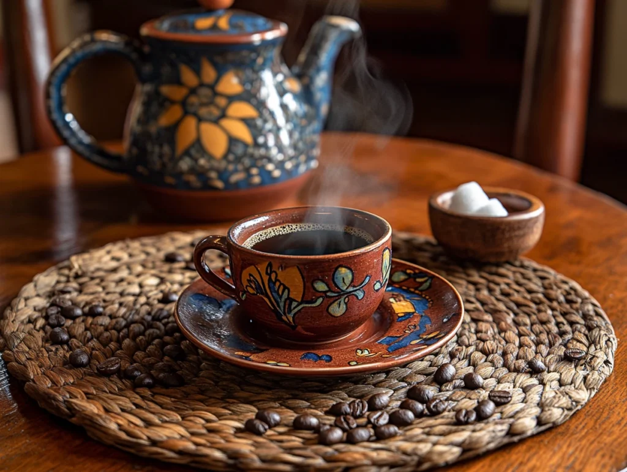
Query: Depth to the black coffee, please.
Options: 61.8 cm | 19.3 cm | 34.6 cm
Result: 61.8 cm
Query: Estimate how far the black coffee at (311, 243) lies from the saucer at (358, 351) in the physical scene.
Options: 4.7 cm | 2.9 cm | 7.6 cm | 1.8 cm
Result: 7.6 cm
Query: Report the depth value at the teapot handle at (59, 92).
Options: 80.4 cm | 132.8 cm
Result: 80.4 cm
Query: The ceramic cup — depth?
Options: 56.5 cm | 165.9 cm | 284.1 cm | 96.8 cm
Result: 56.5 cm
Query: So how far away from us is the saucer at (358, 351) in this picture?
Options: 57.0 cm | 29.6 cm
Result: 57.0 cm
